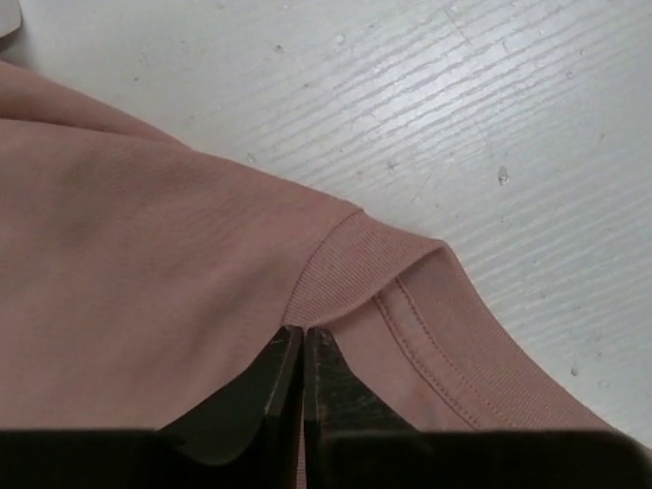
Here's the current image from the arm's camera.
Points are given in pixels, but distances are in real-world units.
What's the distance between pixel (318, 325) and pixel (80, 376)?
It comes to 7.4 centimeters.
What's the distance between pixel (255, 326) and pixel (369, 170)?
It comes to 6.1 centimeters.
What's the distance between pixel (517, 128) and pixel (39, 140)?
It comes to 14.2 centimeters.
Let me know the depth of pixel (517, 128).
Maybe 17.3 centimeters.
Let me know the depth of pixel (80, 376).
Its depth is about 16.1 centimeters.
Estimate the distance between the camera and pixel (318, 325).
Roughly 15.4 centimeters from the viewpoint.
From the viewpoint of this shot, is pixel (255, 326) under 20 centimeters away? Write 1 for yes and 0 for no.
1
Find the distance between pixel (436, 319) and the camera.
Close to 16.5 centimeters.
